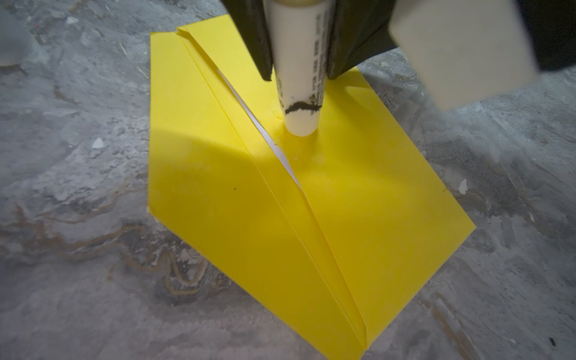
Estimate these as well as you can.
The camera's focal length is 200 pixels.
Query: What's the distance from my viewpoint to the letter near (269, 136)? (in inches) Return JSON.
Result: {"result_in": 5.1}
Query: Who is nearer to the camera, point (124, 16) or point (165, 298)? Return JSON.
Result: {"result": "point (165, 298)"}
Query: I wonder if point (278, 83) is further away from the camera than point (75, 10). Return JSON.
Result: {"result": false}
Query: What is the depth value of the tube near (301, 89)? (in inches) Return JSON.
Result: {"result_in": 3.5}
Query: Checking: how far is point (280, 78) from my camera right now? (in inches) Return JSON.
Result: {"result_in": 3.4}
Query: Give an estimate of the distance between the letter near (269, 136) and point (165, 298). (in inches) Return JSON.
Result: {"result_in": 3.9}
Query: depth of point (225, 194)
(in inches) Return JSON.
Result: {"result_in": 4.5}
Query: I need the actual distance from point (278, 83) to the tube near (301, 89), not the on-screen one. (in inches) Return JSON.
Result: {"result_in": 0.4}
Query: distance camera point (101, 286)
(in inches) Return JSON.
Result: {"result_in": 3.7}
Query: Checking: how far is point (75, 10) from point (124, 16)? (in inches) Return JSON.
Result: {"result_in": 1.1}
